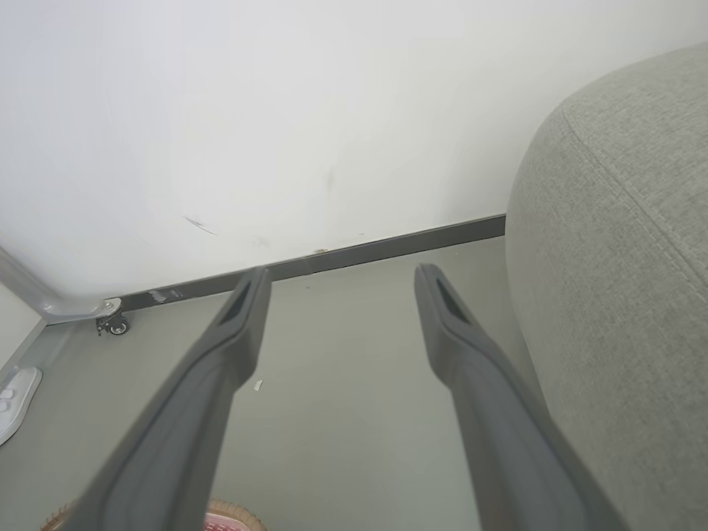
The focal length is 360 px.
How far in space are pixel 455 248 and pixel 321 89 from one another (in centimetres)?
34.1

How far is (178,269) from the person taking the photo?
0.700 meters

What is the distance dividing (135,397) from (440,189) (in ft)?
2.027

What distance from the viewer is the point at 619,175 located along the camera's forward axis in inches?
8.23

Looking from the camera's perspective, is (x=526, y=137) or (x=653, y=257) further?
(x=526, y=137)

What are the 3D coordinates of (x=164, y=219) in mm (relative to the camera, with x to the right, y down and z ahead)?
(-332, -81, 614)

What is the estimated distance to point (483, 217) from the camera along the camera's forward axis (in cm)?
60.9

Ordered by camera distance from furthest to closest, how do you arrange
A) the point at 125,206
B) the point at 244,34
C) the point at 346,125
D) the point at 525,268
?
1. the point at 125,206
2. the point at 346,125
3. the point at 244,34
4. the point at 525,268

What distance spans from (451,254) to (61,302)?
0.800 meters

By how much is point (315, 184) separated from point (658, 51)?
0.450 meters

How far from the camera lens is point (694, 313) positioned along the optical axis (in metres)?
0.155

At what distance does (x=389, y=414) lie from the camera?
1.553ft

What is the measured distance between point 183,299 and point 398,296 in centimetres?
46.2

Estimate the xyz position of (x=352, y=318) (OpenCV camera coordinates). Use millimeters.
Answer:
(-3, 86, 597)

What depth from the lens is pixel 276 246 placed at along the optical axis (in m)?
0.656

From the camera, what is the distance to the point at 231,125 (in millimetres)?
498

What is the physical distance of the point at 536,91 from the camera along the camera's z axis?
469 mm

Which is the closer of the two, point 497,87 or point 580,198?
point 580,198

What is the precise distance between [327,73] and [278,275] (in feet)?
1.237

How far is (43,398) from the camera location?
0.663 m

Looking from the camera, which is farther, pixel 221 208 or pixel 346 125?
pixel 221 208

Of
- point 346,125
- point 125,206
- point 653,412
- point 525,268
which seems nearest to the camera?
point 653,412

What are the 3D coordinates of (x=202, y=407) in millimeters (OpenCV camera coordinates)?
(-28, 27, 66)
